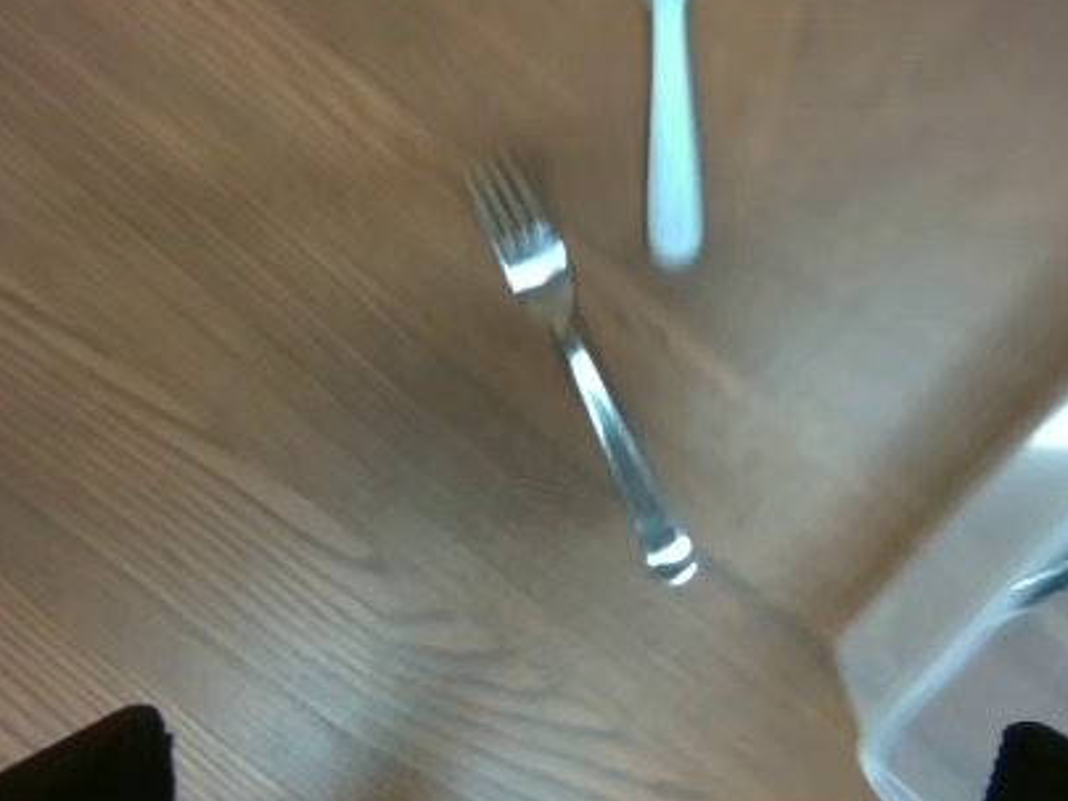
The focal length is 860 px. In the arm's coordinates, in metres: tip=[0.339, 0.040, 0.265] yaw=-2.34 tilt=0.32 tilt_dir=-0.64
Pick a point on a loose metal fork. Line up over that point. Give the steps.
Loose metal fork: at (596, 403)
Where the gripper would land: (613, 438)
Gap right in the image ~ -0.008 m
Gap up in the image ~ 0.015 m
Image right, in the arm's axes = (cos(yaw), sin(yaw)) = (cos(-2.34), sin(-2.34)) = (-0.696, -0.718)
Image up, in the arm's axes = (-sin(yaw), cos(yaw)) = (0.718, -0.696)
Move = gap right * image right + gap up * image up = -0.008 * (-0.696, -0.718) + 0.015 * (0.718, -0.696) = (0.016, -0.005) m
New position = tip + move = (0.339, 0.040) + (0.016, -0.005) = (0.355, 0.035) m
Length of the move = sqrt(0.016**2 + (-0.005)**2) = 0.017 m
Lined up to begin with (within 0.02 m)? 0.017 < 0.02, so yes
